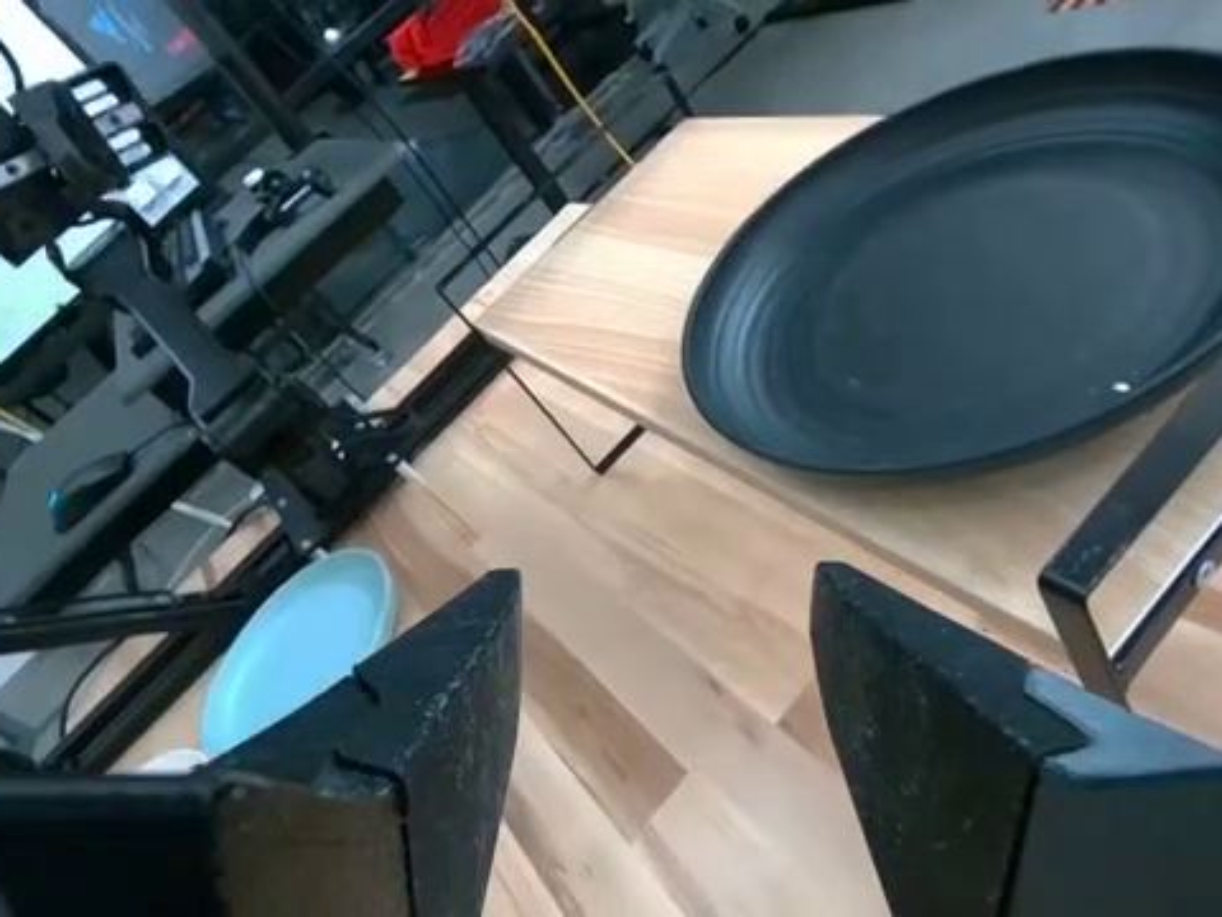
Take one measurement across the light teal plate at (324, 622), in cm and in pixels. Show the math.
Real span ≈ 18.5 cm
Edge pixels: (204, 722), (385, 569)
Apparent span = sqrt((385 - 204)^2 + (722 - 569)^2) = 237 px
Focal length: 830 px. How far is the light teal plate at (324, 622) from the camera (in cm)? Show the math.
Depth = focal length * real span / apparent span = 830 * 18.5 / 237 = 64.8 cm
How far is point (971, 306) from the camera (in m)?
0.284
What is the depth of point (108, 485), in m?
1.018
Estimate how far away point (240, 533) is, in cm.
87.2
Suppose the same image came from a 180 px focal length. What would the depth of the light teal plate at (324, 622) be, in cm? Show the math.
Depth = focal length * real span / apparent span = 180 * 18.5 / 237 = 14.1 cm
